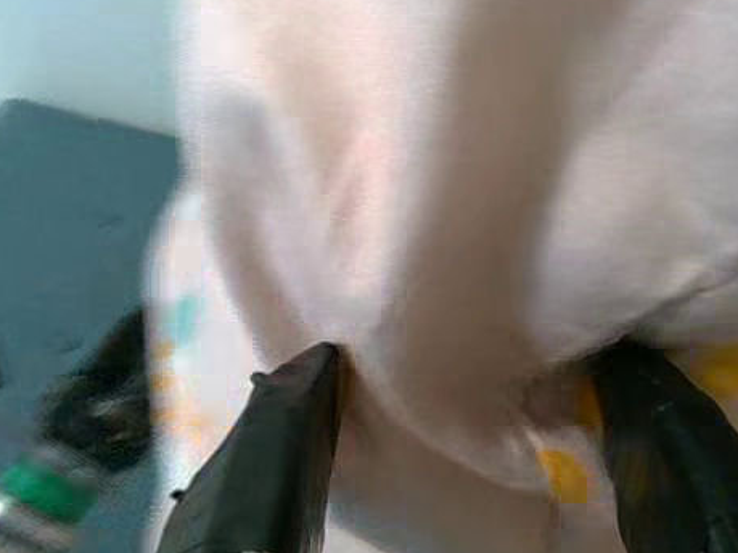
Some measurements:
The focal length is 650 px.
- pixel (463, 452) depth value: 0.098 m
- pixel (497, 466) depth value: 0.100 m
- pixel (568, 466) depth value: 0.097 m
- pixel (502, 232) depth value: 0.073 m
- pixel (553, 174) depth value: 0.069 m
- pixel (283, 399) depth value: 0.082 m
